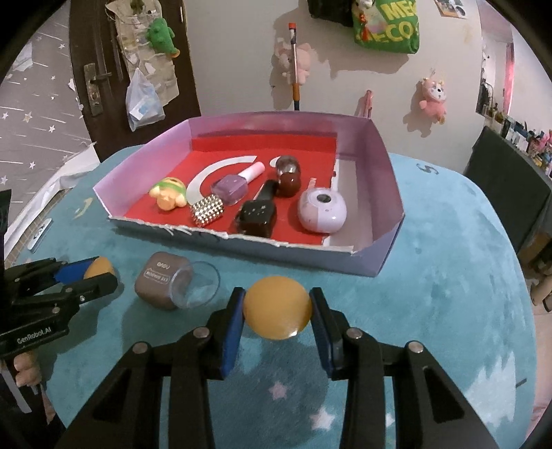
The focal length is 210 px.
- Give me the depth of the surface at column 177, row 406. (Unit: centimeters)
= 4.0
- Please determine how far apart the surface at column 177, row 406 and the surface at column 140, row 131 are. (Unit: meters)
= 1.161
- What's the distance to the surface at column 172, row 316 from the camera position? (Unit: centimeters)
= 14.8
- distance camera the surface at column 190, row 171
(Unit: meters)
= 0.303
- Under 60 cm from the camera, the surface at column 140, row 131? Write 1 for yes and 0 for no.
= 0
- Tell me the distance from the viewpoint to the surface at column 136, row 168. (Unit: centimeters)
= 24.2
